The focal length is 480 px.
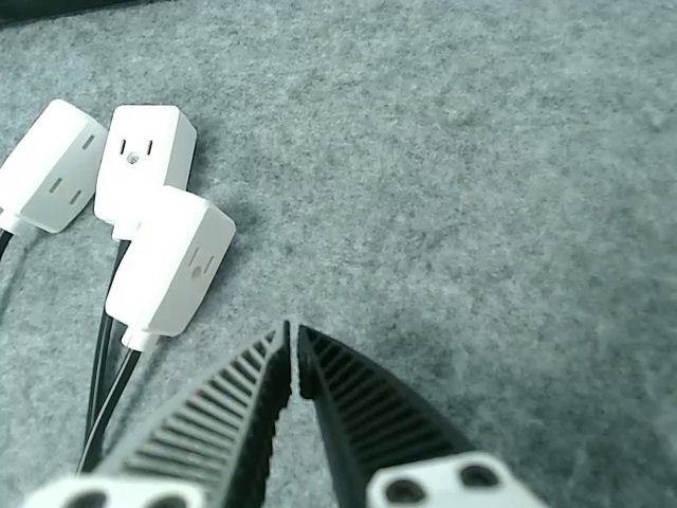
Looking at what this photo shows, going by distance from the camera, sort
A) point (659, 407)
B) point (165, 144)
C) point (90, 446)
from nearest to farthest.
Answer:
point (659, 407)
point (90, 446)
point (165, 144)

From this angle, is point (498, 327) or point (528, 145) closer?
point (498, 327)

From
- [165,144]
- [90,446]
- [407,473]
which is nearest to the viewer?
[407,473]

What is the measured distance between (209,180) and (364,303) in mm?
87

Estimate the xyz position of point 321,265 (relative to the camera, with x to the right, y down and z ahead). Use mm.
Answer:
(-6, 4, 182)

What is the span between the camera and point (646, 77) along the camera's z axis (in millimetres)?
188

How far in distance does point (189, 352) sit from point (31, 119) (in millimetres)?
152

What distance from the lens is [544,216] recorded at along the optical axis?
0.571 feet

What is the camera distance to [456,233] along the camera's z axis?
177 mm

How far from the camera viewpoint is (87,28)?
9.91 inches

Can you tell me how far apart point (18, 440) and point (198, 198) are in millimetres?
113

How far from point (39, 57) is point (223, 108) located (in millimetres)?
115

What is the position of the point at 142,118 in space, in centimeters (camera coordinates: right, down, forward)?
(-7.9, -5.5, 19.4)

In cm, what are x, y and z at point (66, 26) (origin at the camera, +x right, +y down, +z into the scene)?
(-14.4, -12.2, 25.5)

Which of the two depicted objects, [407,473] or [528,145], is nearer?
[407,473]

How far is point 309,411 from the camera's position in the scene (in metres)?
0.162

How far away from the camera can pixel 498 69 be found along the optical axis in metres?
0.200

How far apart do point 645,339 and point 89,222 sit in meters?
0.216

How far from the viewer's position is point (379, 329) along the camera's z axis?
0.553 ft

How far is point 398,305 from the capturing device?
171mm

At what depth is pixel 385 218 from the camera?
18.4cm

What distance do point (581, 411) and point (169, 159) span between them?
17.0 cm

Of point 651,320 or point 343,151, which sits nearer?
point 651,320
